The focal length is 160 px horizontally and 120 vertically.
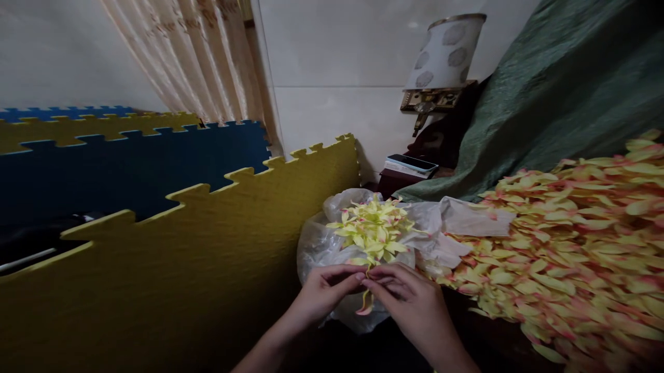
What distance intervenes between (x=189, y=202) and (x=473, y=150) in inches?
22.50

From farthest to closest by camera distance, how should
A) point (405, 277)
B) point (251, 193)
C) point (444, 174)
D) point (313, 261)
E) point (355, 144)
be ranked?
1. point (355, 144)
2. point (444, 174)
3. point (313, 261)
4. point (251, 193)
5. point (405, 277)

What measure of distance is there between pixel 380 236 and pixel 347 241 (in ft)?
0.303

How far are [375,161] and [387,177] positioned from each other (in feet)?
0.574

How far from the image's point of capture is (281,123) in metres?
0.869

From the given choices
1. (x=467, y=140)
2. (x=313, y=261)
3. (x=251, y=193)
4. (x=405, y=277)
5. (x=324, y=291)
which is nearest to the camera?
(x=405, y=277)

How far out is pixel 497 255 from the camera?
33.1 centimetres

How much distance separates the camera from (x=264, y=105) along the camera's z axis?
2.688 ft

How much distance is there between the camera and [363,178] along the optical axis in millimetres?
796

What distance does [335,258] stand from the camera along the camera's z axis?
0.356 m

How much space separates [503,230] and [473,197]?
17.8cm

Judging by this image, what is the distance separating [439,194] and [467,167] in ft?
0.375

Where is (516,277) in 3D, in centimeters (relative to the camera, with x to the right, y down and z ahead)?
(34.3, 21.8, 29.8)

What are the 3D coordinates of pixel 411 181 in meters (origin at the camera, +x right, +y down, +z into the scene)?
(0.269, -0.032, 0.539)

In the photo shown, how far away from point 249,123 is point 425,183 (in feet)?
2.829

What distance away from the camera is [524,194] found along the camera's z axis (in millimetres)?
310

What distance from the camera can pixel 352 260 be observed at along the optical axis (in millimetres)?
350

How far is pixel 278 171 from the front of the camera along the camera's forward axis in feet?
1.148

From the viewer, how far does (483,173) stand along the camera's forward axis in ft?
1.411

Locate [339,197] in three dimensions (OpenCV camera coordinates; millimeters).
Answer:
(26, 34, 468)

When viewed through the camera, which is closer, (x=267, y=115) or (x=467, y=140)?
(x=467, y=140)

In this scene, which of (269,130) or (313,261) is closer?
(313,261)

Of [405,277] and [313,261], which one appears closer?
[405,277]
